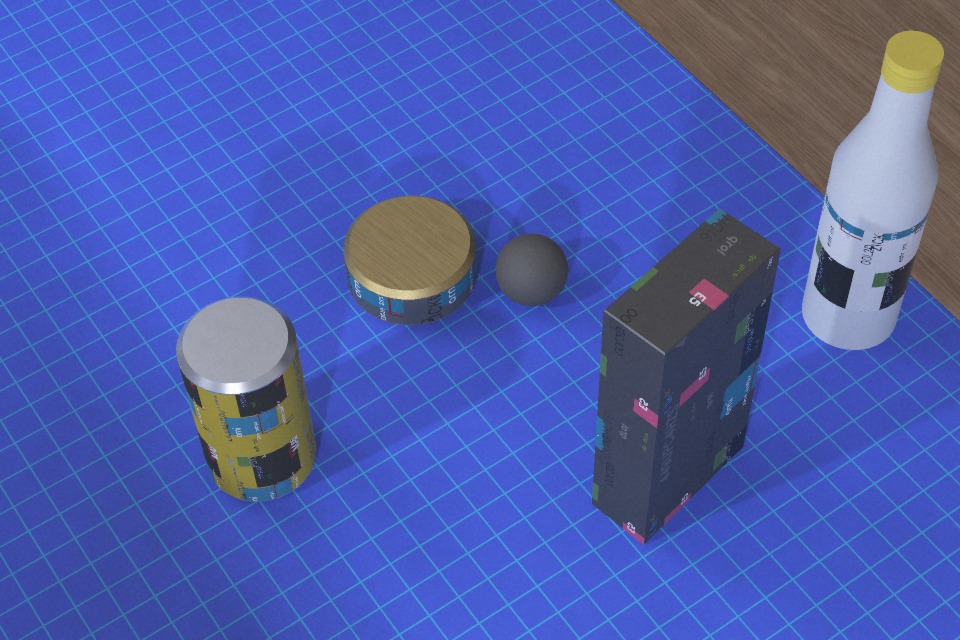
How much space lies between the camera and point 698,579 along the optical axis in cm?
98.9

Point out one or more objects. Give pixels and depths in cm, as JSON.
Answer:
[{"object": "box", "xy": [680, 372], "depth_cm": 88.0}]

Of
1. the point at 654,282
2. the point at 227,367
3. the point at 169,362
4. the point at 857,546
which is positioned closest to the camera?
the point at 654,282

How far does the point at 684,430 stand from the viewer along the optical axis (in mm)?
939

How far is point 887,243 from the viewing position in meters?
0.997

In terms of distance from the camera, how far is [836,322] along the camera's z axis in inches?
41.95

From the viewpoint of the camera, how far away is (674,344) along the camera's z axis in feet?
2.797

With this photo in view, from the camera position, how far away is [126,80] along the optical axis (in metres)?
1.235

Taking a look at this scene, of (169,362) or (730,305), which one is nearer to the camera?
(730,305)

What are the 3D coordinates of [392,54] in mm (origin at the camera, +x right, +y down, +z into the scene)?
(-63, -191, 1245)

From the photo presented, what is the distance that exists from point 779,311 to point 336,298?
0.932ft

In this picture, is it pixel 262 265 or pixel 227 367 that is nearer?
pixel 227 367

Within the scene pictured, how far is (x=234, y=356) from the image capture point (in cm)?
93.9

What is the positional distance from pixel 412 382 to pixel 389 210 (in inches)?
4.60

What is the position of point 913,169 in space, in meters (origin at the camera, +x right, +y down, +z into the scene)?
(0.241, -0.084, 0.960)

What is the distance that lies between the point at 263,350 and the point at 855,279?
0.354m

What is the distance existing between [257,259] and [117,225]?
0.331 ft

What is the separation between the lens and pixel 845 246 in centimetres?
101.1
